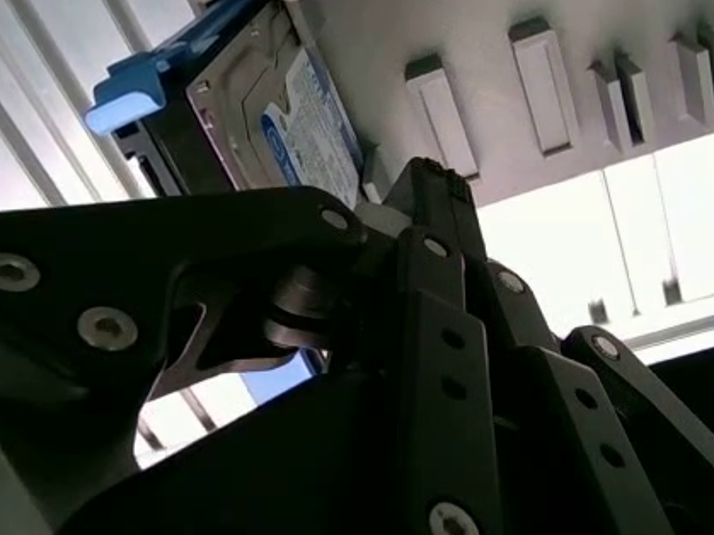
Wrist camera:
(1) I want to know how far point (450, 201) is from the disk at (292, 123).
Solution: 8.5 cm
(2) Give the depth of the disk at (292, 123) relative to the camera.
Solution: 21.3 cm
(3) Is point (450, 201) more in the foreground than point (658, 133)? Write 1 for yes and 0 for no.
Solution: 1
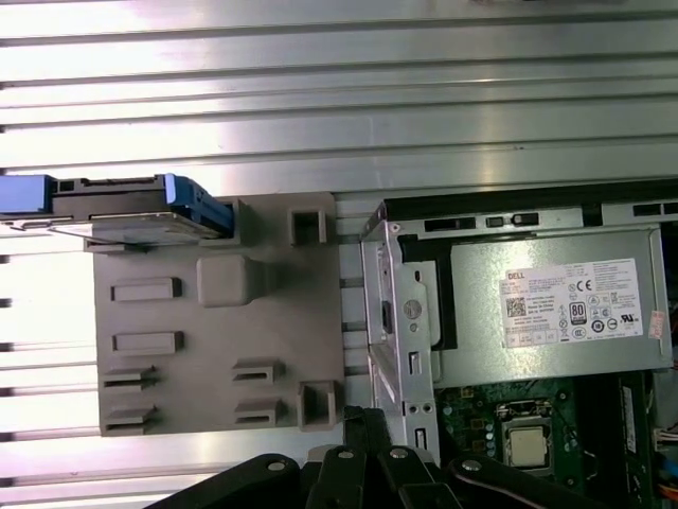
(4) I want to know how far point (88, 417) is from the disk at (139, 208).
Solution: 25.2 cm
(5) Give the depth of point (464, 232) relative to the camera.
Solution: 21.7 cm
(6) Is the disk at (139, 208) more in the foreground than point (88, 417)? Write 1 for yes and 0 for no.
Solution: 1
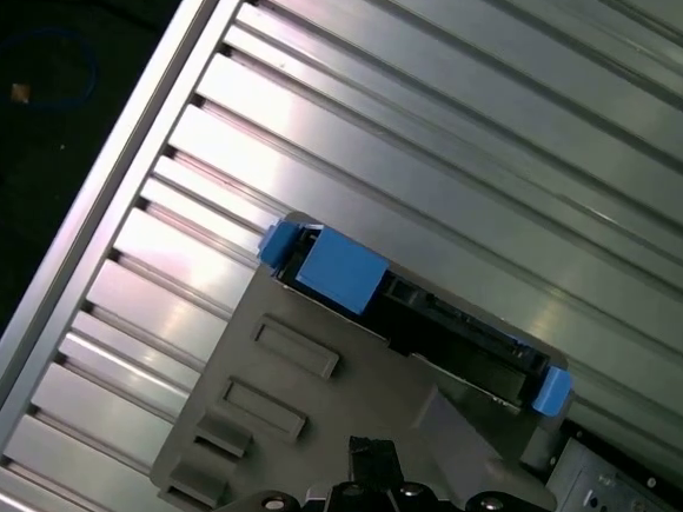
(7) I want to know how far point (647, 436) is from the disk at (438, 325).
Solution: 26.1 cm
(8) Give the depth of point (647, 436) relative to the camera.
Solution: 32.0 cm
(9) Is the disk at (438, 325) more in the foreground than point (65, 118)? Write 1 for yes and 0 for no.
Solution: 1
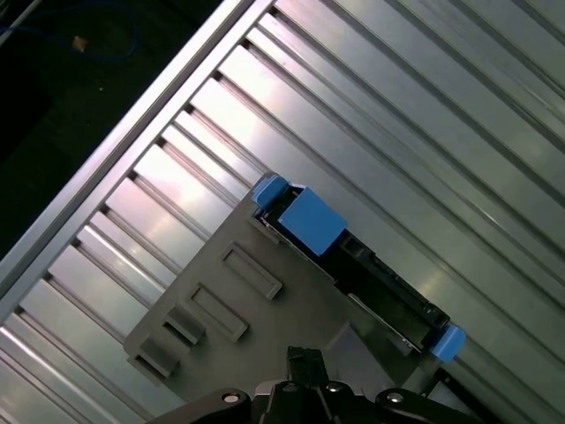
(10) I want to know how far the disk at (353, 256) is from the fixture plate at (221, 301).
Solution: 17.5 cm
(11) Give the depth of the fixture plate at (221, 301) relative to the camera.
Solution: 30.5 cm
(12) Is the disk at (353, 256) more in the foreground than point (182, 358)? Write 1 for yes and 0 for no.
Solution: 1
